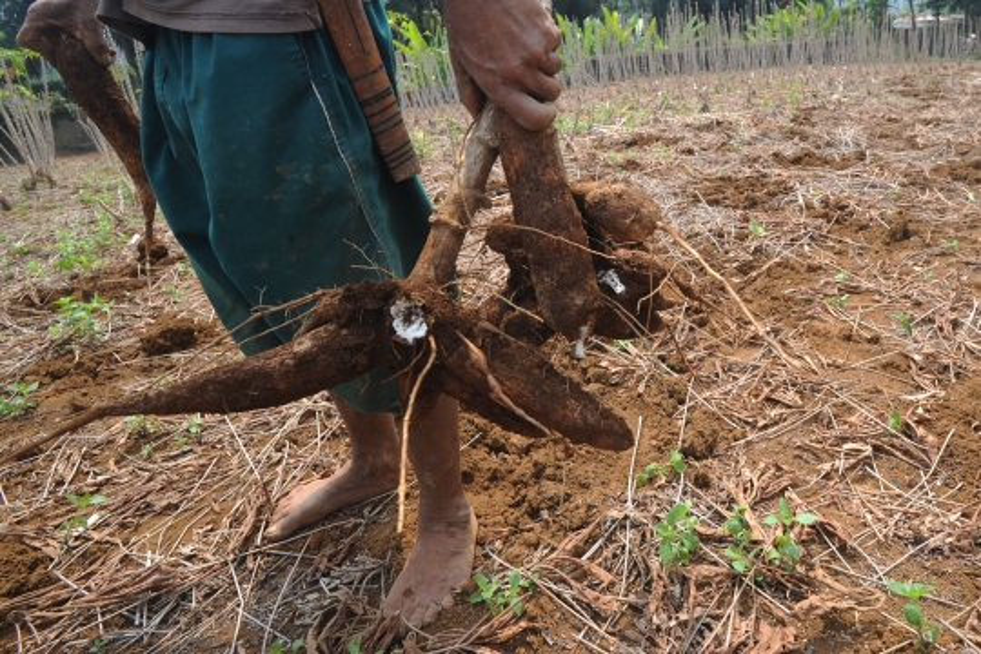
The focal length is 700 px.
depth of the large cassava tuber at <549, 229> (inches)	33.0
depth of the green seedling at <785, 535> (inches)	39.4
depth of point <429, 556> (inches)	40.6
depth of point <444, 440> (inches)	39.2
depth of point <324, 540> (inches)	45.3
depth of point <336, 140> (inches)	33.3
